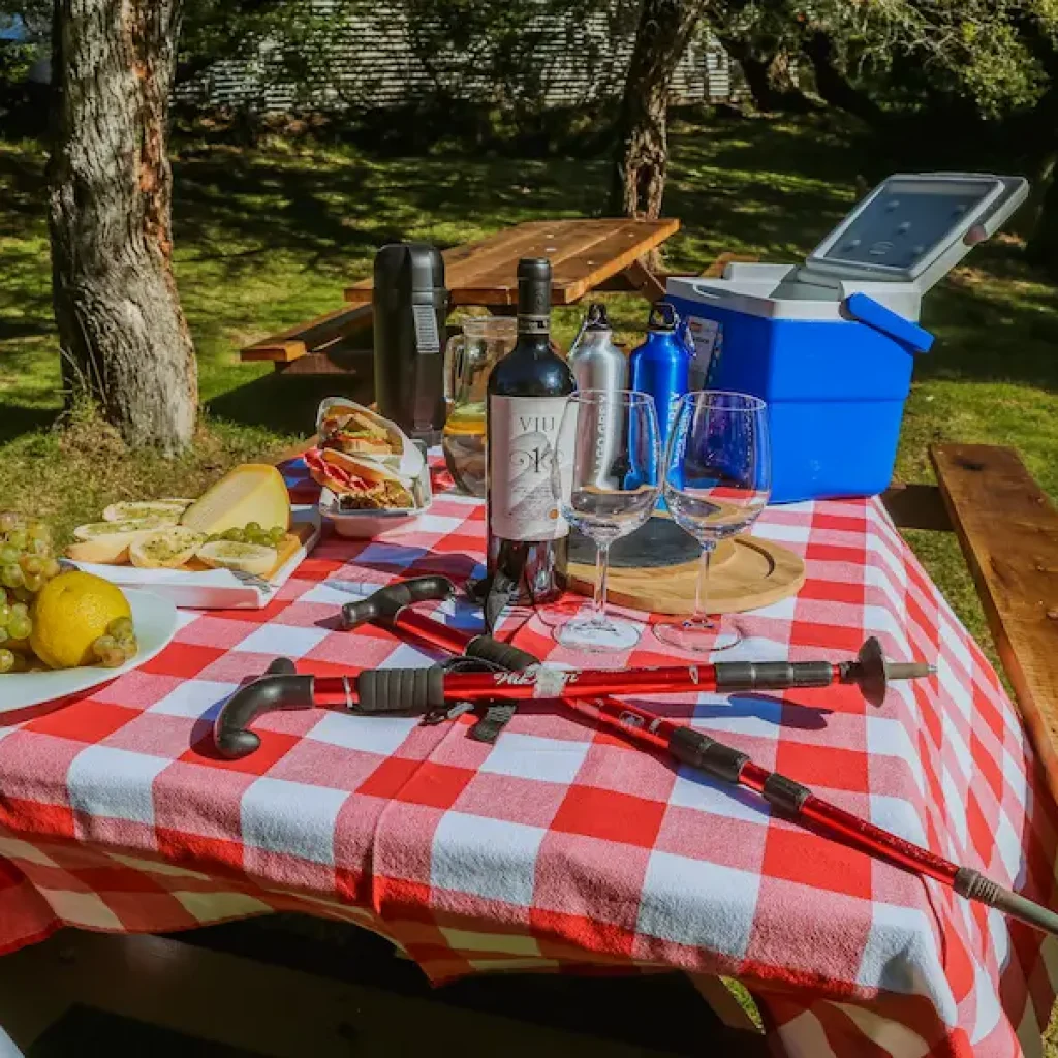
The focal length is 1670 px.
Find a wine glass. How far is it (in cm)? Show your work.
Location: (715, 493)
Edge pixels: (696, 650), (725, 394)
Size in pixels = sqrt((725 - 696)^2 + (650 - 394)^2) = 258 px
Actual size ≈ 22.2 cm
Distance = focal length * actual size / size in pixels = 1670 * 22.2 / 258 = 143.7 cm
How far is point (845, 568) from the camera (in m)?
1.669
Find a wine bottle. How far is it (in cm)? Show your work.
Location: (527, 447)
Edge pixels: (521, 603), (533, 257)
Size in pixels = sqrt((533 - 521)^2 + (603 - 257)^2) = 346 px
Actual size ≈ 30.0 cm
Distance = focal length * actual size / size in pixels = 1670 * 30.0 / 346 = 144.8 cm
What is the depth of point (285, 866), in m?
1.233
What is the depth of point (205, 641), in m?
1.450
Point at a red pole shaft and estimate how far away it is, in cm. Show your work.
Location: (749, 770)
Edge pixels: (398, 614), (953, 876)
Size in pixels = sqrt((953 - 398)^2 + (876 - 614)^2) = 614 px
Actual size ≈ 44.3 cm
Distance = focal length * actual size / size in pixels = 1670 * 44.3 / 614 = 120.5 cm
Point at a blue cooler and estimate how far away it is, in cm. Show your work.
Location: (840, 325)
Edge pixels: (774, 500), (961, 174)
Size in pixels = sqrt((961 - 774)^2 + (500 - 174)^2) = 376 px
Actual size ≈ 43.2 cm
Distance = focal length * actual size / size in pixels = 1670 * 43.2 / 376 = 191.9 cm
